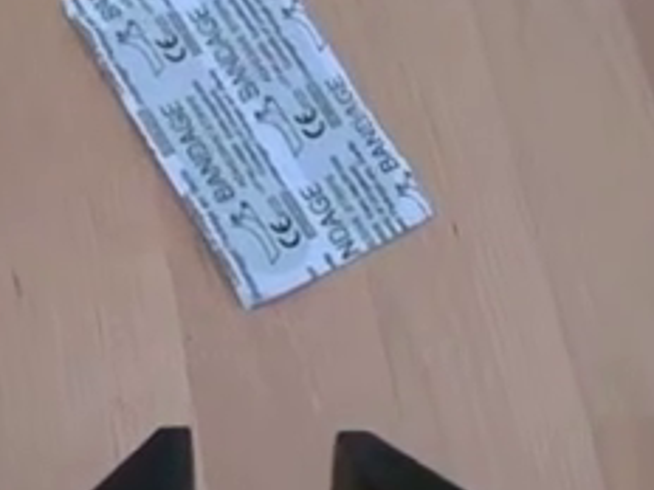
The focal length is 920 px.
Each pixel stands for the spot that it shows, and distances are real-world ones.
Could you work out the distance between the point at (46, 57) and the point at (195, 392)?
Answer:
Roughly 87mm in a straight line.
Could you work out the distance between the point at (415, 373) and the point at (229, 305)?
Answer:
Roughly 46mm in a straight line.
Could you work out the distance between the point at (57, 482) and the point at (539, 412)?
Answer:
Roughly 112mm in a straight line.
